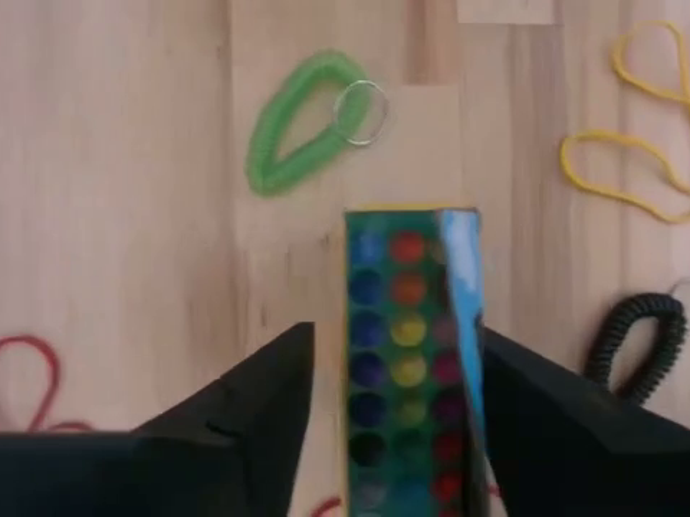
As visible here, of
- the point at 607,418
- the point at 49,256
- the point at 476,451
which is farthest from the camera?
the point at 49,256

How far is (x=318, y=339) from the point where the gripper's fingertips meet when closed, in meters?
0.083

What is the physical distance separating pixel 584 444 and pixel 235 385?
0.051m

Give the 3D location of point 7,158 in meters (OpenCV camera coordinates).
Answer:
(-0.129, -0.038, 0.180)

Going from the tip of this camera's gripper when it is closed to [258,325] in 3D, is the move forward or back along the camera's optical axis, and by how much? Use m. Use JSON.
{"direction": "forward", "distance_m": 0.077}

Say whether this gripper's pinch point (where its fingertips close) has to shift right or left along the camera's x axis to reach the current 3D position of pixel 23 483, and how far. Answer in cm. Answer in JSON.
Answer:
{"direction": "left", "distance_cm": 3.8}

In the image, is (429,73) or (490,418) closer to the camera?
(490,418)

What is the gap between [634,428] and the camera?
0.196 ft

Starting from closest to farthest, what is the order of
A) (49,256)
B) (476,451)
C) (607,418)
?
(607,418), (476,451), (49,256)

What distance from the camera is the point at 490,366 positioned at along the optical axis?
0.090m

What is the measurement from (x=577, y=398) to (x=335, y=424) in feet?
0.435

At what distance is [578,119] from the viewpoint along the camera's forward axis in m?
0.194

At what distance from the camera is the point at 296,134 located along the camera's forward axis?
18.6 cm

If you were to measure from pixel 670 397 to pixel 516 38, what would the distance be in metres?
0.167

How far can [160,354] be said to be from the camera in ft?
0.601

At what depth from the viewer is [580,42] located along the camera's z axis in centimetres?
19.4

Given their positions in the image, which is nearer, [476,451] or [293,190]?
[476,451]

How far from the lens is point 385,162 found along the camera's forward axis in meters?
0.189

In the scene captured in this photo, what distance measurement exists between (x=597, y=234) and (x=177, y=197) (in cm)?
17.4

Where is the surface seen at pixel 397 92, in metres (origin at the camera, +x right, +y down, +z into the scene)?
(0.021, -0.067, 0.189)

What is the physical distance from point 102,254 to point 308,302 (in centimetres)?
8.2

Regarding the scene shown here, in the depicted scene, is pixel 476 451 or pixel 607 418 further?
pixel 476 451

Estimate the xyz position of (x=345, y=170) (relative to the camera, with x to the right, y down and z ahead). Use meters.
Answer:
(0.000, -0.036, 0.188)

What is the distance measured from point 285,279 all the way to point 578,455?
13.7cm

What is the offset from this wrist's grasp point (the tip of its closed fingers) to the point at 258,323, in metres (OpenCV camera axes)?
(-0.047, 0.006, 0.077)

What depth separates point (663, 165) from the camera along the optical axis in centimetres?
19.6

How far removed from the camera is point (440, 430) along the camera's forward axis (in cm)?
8.8
